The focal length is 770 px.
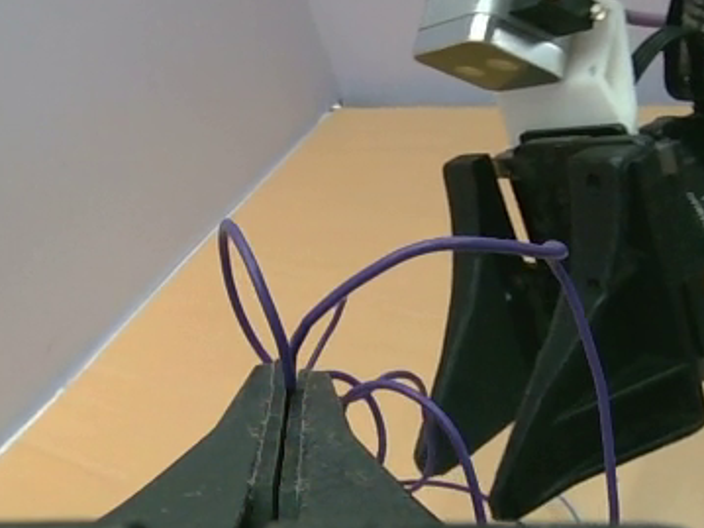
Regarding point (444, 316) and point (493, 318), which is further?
point (444, 316)

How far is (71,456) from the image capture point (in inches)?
25.94

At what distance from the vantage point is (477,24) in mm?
251

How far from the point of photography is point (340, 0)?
38.45 inches

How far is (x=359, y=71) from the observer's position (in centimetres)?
103.3

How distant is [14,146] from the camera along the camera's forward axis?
67.8cm

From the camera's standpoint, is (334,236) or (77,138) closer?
(77,138)

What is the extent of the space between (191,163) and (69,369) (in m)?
0.264

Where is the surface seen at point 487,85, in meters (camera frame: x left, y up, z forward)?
(-0.048, 0.064, 0.280)

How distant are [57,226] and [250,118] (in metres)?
0.295

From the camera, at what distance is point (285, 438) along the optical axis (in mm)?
103

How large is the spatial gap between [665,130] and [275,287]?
1.726 feet

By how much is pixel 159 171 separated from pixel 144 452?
0.320 metres

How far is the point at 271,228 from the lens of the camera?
34.07 inches

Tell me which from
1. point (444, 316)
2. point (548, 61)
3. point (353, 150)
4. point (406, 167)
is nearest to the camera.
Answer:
point (548, 61)

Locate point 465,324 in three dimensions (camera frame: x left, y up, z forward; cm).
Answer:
(-4.2, -2.3, 28.8)

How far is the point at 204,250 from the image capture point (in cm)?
86.9

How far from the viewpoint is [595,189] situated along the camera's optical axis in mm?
248

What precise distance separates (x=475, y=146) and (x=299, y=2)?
0.304 meters

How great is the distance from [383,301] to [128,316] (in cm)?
28.5

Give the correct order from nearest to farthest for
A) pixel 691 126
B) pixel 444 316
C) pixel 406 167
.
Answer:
pixel 691 126 → pixel 444 316 → pixel 406 167

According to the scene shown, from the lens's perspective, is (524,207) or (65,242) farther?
(65,242)

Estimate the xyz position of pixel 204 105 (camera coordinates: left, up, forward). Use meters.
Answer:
(0.167, 0.179, 0.869)
